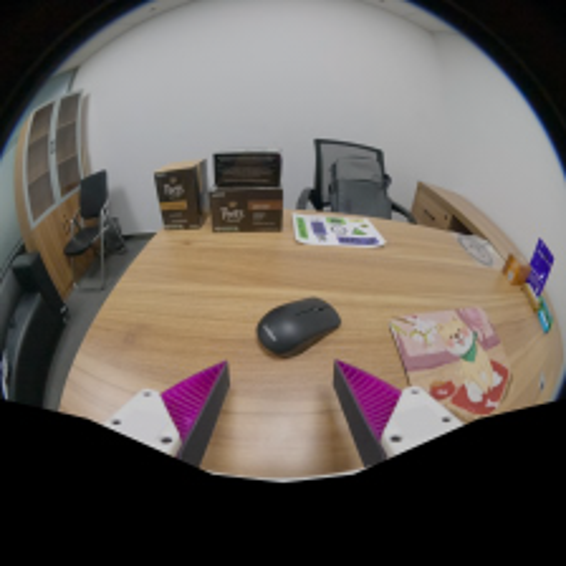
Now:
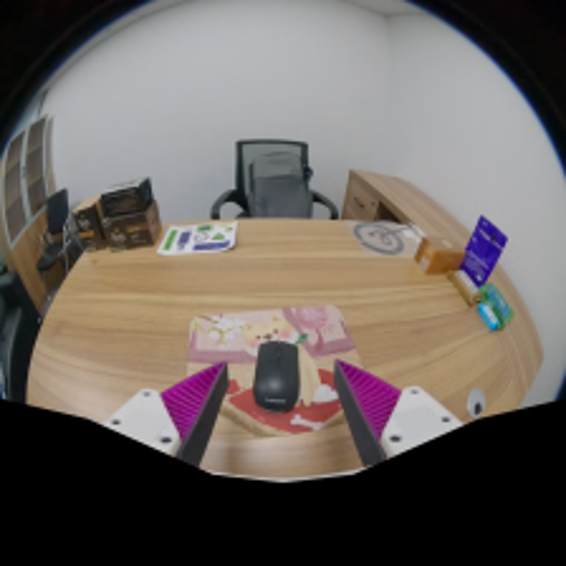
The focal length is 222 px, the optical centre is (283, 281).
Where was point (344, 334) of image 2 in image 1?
[493, 332]
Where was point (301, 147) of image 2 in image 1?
[377, 154]
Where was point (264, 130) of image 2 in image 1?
[332, 132]
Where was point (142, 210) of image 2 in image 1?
[275, 185]
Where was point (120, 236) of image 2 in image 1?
[235, 212]
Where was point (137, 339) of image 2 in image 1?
[325, 351]
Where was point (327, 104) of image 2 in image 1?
[392, 114]
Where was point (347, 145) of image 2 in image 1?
[409, 156]
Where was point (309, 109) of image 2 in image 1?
[376, 117]
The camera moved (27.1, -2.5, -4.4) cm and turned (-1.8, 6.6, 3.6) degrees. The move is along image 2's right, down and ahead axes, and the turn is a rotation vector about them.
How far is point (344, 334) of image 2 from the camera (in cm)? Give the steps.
Same point in image 1: (493, 332)
Lens distortion: too large to triangulate
Depth by eye: about 34.8 cm
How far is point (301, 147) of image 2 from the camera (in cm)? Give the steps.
Same point in image 1: (377, 154)
Lens distortion: too large to triangulate
Depth by eye: about 112.9 cm
